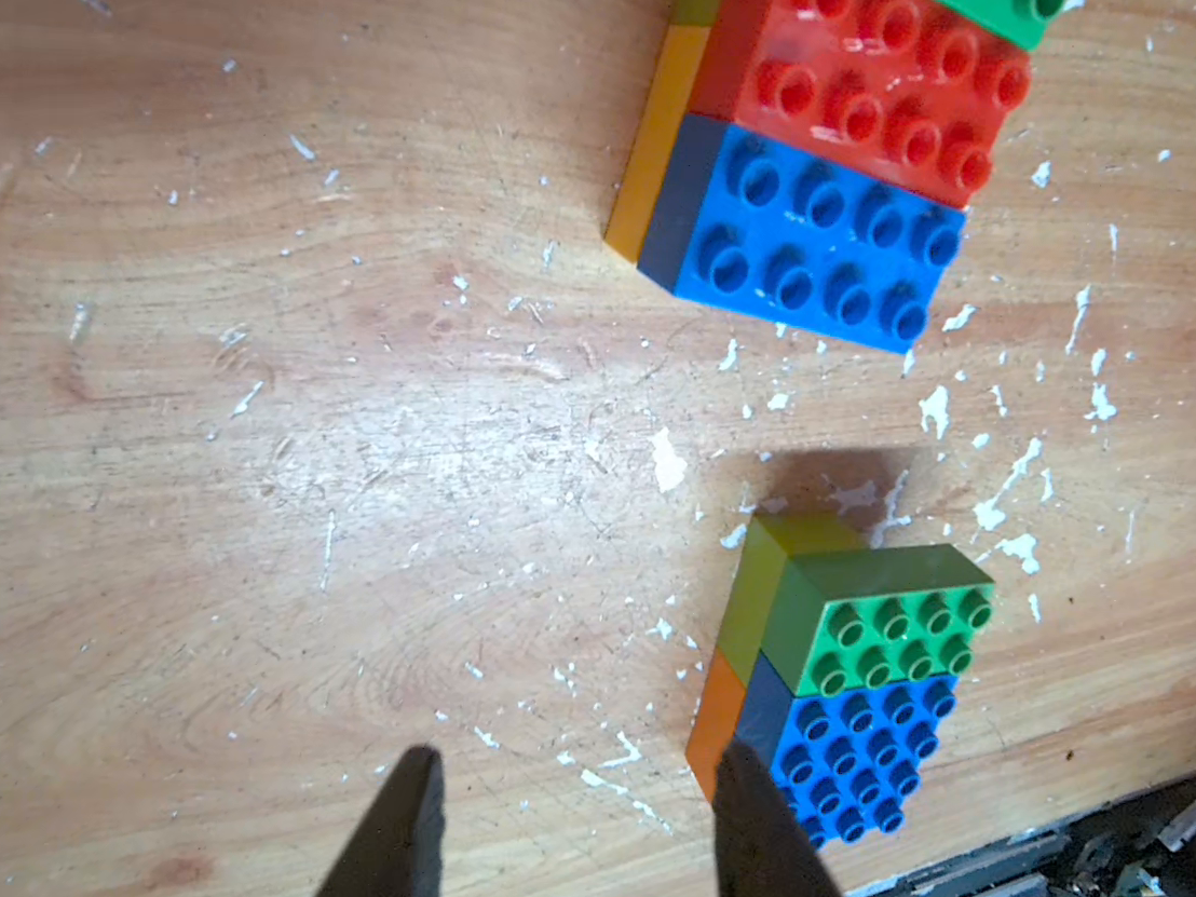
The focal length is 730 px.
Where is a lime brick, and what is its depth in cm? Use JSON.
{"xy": [880, 615], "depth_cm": 20.3}
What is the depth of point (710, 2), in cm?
14.7
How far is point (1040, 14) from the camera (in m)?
0.14
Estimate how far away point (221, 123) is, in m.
0.14
